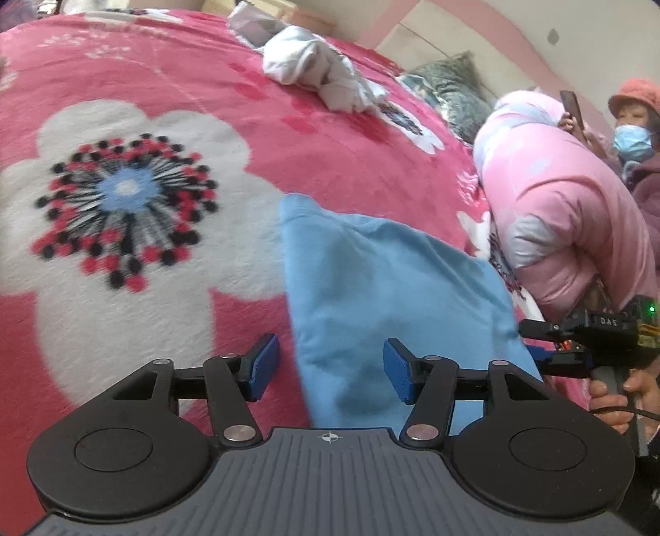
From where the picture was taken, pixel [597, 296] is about 35.7 centimetres away.
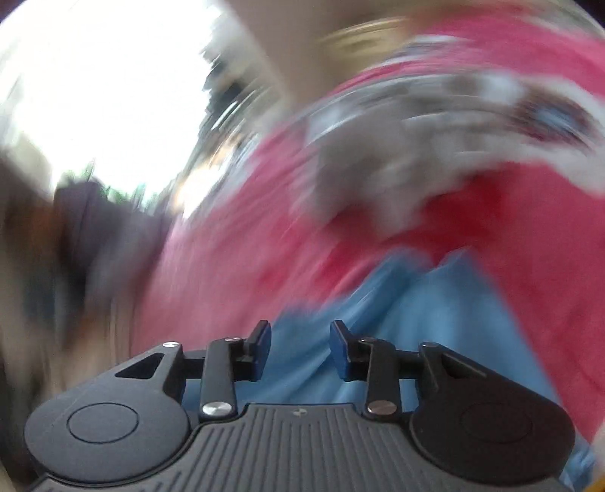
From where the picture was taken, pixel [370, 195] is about 27.7 centimetres away.
